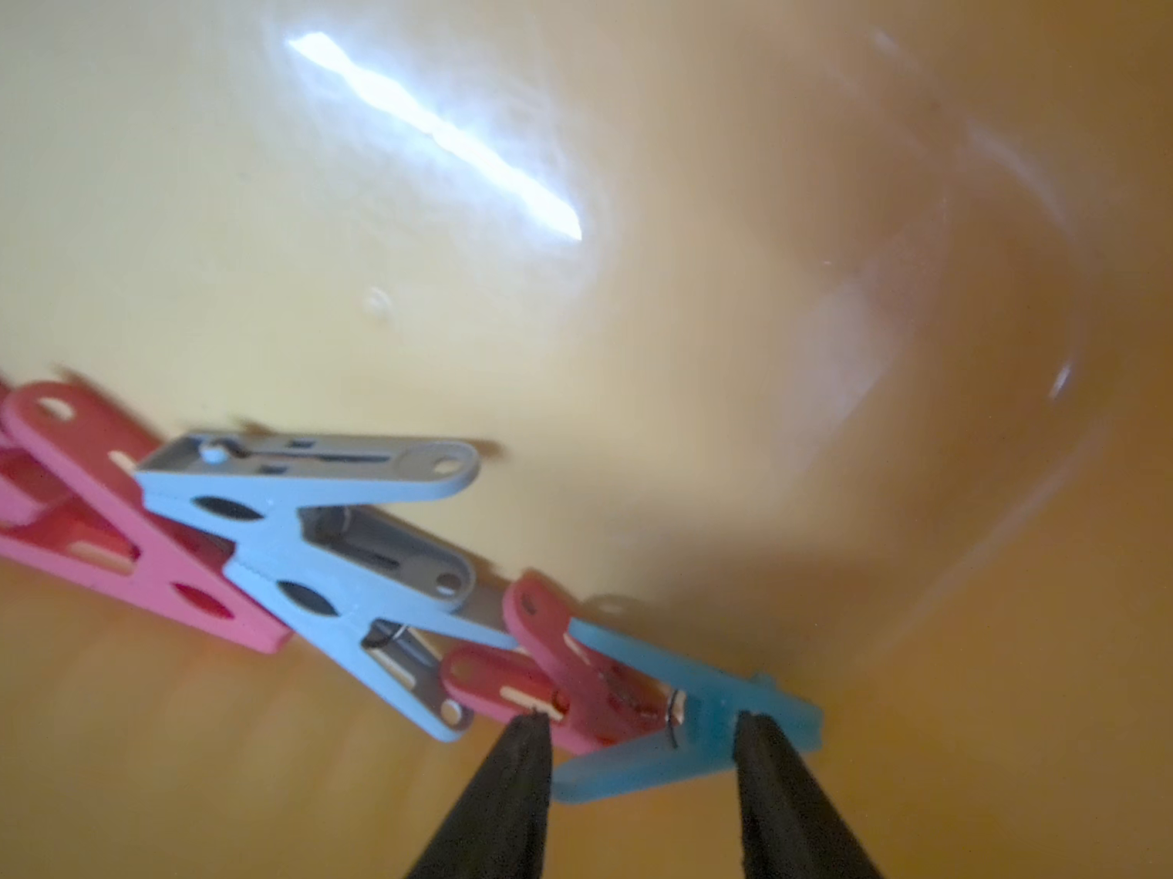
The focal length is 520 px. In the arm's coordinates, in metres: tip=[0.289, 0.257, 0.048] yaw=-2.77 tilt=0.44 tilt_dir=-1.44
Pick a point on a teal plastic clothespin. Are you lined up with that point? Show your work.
Teal plastic clothespin: at (684, 753)
Going straight down, the gripper lands at: (631, 687)
Error right in the image ~ 0.011 m
Error up in the image ~ -0.011 m
Image right, in the arm's axes = (cos(yaw), sin(yaw)) = (cos(-2.77), sin(-2.77)) = (-0.932, -0.363)
Image up, in the arm's axes = (-sin(yaw), cos(yaw)) = (0.363, -0.932)
Move = error right * image right + error up * image up = 0.011 * (-0.932, -0.363) + (-0.011) * (0.363, -0.932) = (-0.014, 0.006) m
Target = tip + move = (0.289, 0.257) + (-0.014, 0.006) = (0.275, 0.263) m
Length of the move = sqrt((-0.014)**2 + 0.006**2) = 0.015 m
Lined up (within 0.02 m)? 0.015 < 0.02, so yes
